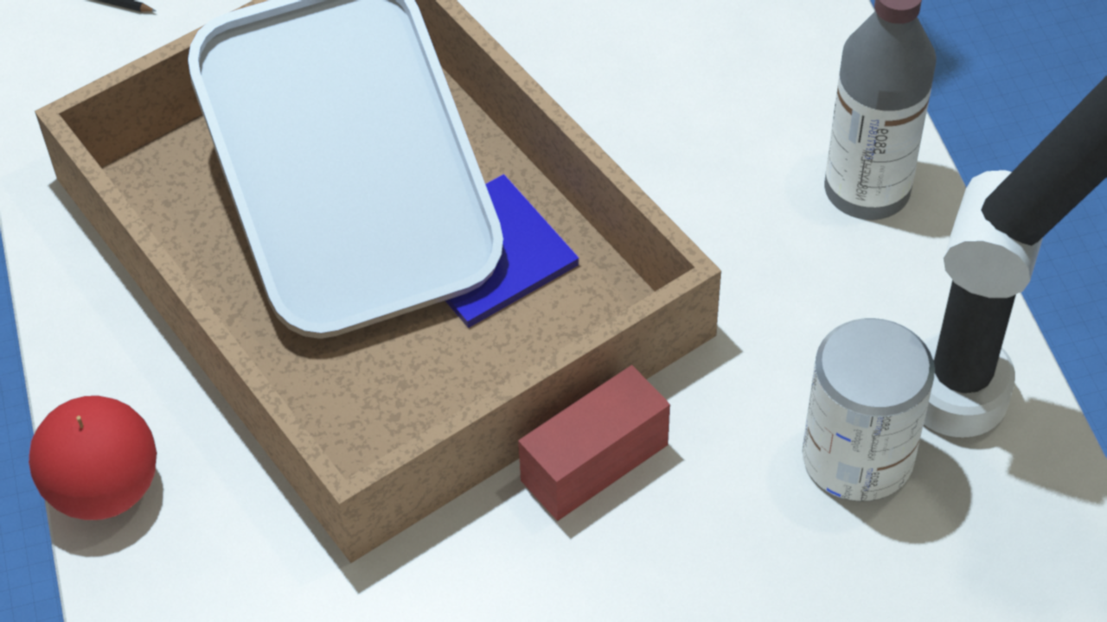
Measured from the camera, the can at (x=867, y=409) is 4.2 feet away.
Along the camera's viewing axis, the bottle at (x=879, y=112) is 4.6 feet out.
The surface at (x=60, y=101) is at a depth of 4.9 feet.
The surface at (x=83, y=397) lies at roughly 4.4 feet from the camera.
